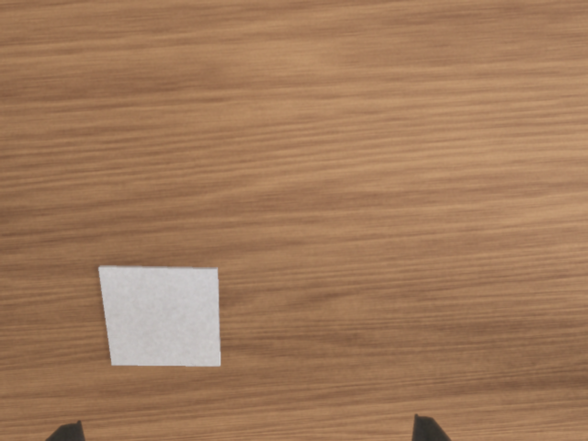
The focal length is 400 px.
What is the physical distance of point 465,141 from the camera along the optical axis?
183 mm

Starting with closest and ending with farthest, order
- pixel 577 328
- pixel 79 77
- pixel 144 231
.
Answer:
pixel 79 77 → pixel 144 231 → pixel 577 328

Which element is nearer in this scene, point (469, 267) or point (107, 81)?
point (107, 81)

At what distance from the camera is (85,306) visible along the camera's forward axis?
0.206m

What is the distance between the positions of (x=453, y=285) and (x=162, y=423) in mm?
182

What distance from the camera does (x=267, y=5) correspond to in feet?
0.537

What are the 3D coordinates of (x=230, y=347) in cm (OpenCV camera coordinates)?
(-3.5, 6.9, 21.6)

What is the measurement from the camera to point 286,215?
0.193 meters

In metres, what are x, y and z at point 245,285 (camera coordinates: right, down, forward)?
(-0.025, 0.033, 0.204)

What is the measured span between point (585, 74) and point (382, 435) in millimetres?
217

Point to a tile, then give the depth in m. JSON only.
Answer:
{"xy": [162, 315], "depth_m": 0.206}

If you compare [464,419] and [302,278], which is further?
[464,419]

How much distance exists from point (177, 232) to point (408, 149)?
11.7 cm

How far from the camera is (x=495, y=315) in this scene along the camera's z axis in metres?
0.214

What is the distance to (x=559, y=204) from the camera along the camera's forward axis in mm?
195

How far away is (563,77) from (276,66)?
127 mm

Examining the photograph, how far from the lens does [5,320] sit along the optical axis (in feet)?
0.679

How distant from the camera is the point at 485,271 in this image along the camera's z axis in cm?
20.5
